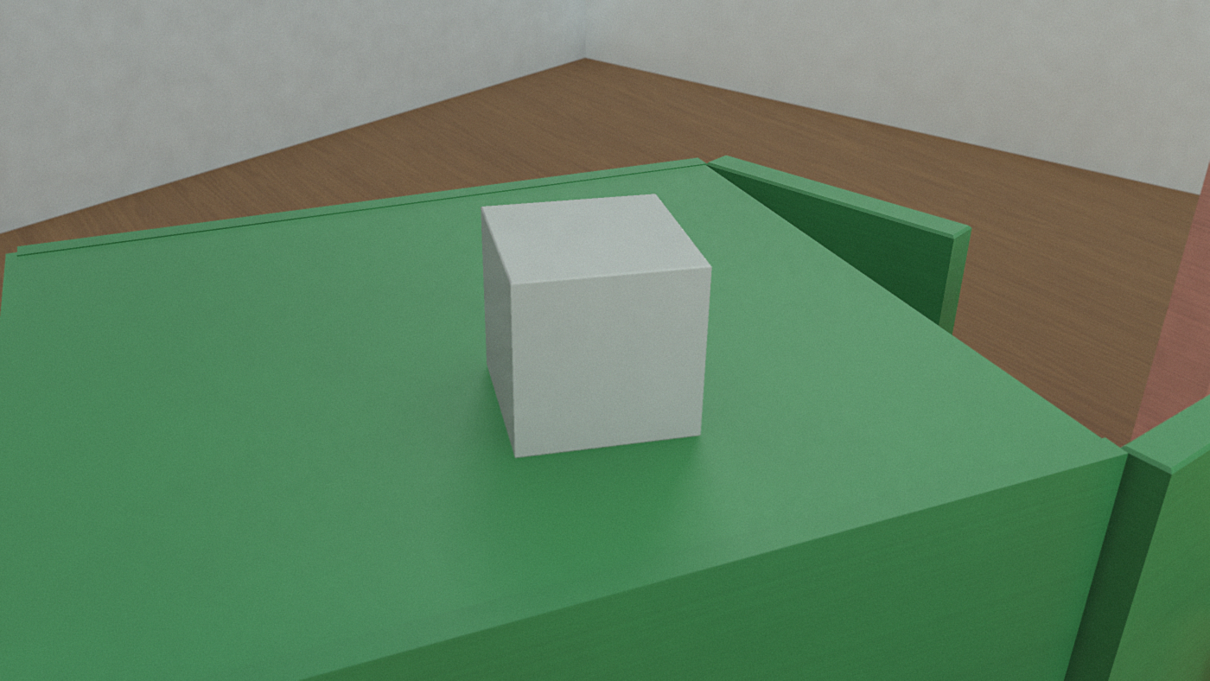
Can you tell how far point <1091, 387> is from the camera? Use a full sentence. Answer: The z-distance from the camera to point <1091, 387> is 2116 mm.
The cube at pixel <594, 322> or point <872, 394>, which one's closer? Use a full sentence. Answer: Of point <872, 394> and the cube at pixel <594, 322>, the camera is closer to the cube at pixel <594, 322>.
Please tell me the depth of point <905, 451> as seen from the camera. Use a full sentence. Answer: By my estimate, point <905, 451> is 282 mm from the camera.
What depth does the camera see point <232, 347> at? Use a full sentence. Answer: Looking through the camera, point <232, 347> is about 322 mm away.
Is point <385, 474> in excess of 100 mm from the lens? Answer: yes
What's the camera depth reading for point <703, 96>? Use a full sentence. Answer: The distance between the lens and point <703, 96> is 3747 mm.
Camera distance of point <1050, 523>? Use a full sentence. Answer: Point <1050, 523> appears at a camera distance of 282 mm.
